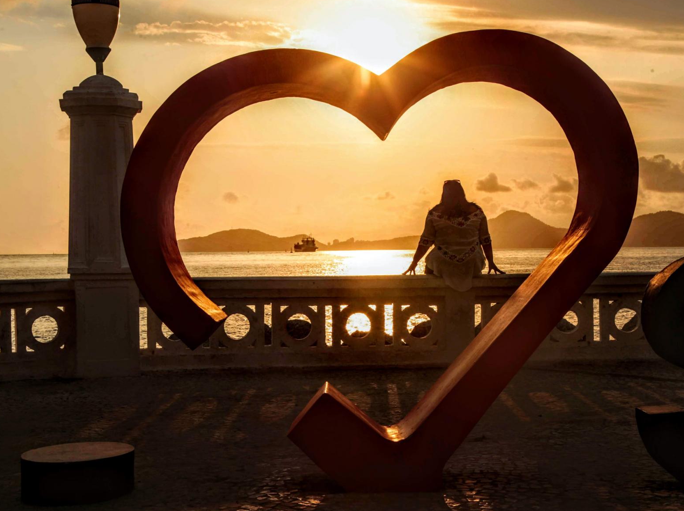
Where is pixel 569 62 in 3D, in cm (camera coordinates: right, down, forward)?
(158, -134, 579)

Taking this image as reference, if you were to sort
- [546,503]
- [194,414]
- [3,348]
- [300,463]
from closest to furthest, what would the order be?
[546,503] < [300,463] < [194,414] < [3,348]

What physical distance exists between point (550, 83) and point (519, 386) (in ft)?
14.1

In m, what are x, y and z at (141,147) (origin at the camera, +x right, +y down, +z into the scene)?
(-1.40, -0.75, 5.85)

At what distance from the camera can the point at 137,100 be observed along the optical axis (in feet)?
33.1

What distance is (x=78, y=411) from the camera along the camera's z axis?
818 cm

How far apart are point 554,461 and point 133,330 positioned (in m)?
5.55

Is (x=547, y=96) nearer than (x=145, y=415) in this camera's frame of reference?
Yes

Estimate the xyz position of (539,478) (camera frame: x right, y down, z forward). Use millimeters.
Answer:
(1349, 1526, 5717)

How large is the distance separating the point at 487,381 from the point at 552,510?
3.15 ft

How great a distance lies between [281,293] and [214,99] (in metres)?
4.63

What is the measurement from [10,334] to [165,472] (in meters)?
4.07

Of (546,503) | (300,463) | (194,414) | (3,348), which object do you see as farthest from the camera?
(3,348)

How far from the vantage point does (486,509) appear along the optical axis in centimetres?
507

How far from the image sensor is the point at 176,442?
692 cm

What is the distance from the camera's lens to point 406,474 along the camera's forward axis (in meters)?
5.57

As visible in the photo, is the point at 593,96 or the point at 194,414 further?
the point at 194,414

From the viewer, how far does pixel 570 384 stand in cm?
927

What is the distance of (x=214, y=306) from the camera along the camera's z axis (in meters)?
6.05

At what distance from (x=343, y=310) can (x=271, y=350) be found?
3.33 ft

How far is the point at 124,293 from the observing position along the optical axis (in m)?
9.85

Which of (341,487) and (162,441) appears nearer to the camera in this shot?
(341,487)

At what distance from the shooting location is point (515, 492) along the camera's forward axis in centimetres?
540
